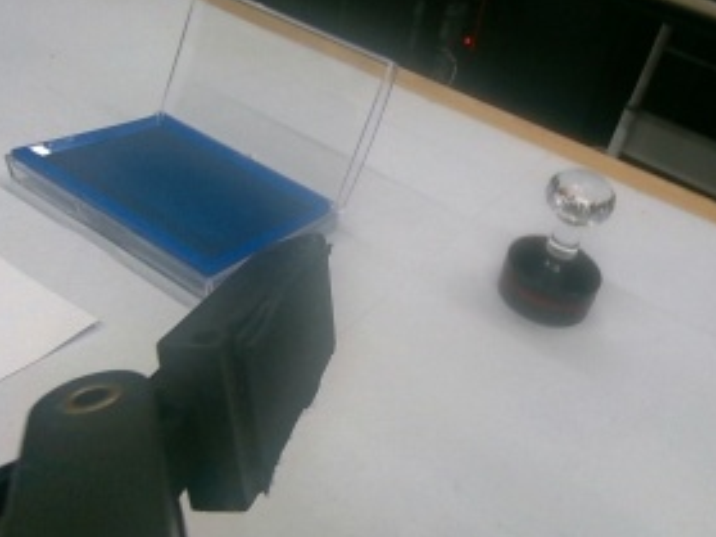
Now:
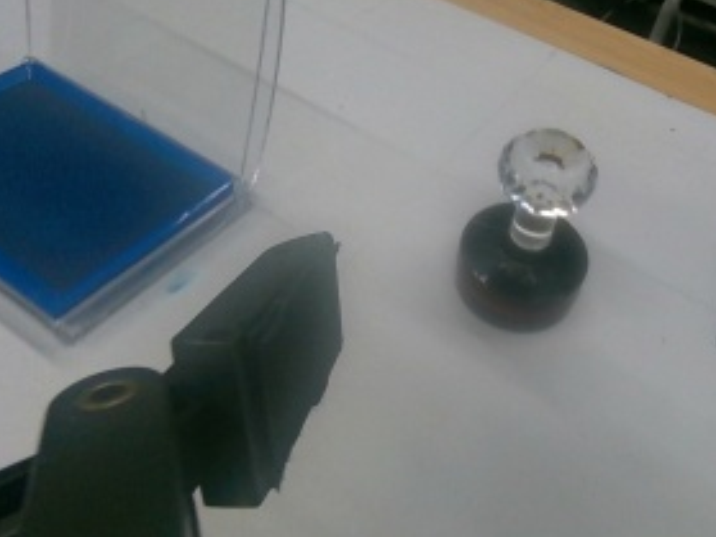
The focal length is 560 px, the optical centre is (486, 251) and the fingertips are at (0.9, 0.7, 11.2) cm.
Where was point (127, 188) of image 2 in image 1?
[248, 201]
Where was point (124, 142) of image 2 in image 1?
[241, 172]
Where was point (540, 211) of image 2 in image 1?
[574, 225]
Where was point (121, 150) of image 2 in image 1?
[240, 176]
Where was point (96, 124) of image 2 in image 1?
[217, 158]
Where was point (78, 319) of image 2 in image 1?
[219, 281]
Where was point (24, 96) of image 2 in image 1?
[157, 135]
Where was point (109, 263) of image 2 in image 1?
[242, 246]
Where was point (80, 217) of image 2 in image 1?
[215, 215]
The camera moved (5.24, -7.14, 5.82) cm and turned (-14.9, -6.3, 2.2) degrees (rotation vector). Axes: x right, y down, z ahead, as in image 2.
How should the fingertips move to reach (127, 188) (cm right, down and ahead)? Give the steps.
Match in image 1: (248, 201)
Lens distortion: small
With the camera's turn undone = (248, 201) rotated by (14.9, 6.3, -2.2) degrees = (302, 61)
Shift in x = 302 - 127 = 175 px
Pixels from centre = 302 - 486 = -184 px
Depth = (focal length * move right - pixels from centre * move ahead) / shift = (560 * 5.24 - (-184) * 5.82) / 175 = (2934.4 - (-1070.88)) / 175 = 4005.28 / 175 = 22.9 cm
Right of the camera = (x - centre x) * depth / focal length = (127 - 486) * 22.9 / 560 = -14.7 cm
Down from the camera = (y - centre y) * depth / focal length = (188 - 251) * 22.9 / 560 = -2.6 cm
From the fingertips = (right, down, depth) - fingertips = (-14.7, -2.6, 22.9) - (0.9, 0.7, 11.2) = (-15.6, -3.3, 11.7) cm
Between the fingers? no
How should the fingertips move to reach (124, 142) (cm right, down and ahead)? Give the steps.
Match in image 1: (241, 172)
Lens distortion: small
With the camera's turn undone = (241, 172) rotated by (14.9, 6.3, -2.2) degrees = (291, 30)
Shift in x = 291 - 124 = 167 px
Pixels from centre = 291 - 486 = -195 px
Depth = (focal length * move right - pixels from centre * move ahead) / shift = (560 * 5.24 - (-195) * 5.82) / 167 = (2934.4 - (-1134.9)) / 167 = 4069.3 / 167 = 24.4 cm
Right of the camera ≈ -16.0 cm
Down from the camera ≈ -4.8 cm
From the fingertips = (right, down, depth) - fingertips = (-16.0, -4.8, 24.4) - (0.9, 0.7, 11.2) = (-16.9, -5.5, 13.2) cm
Between the fingers? no
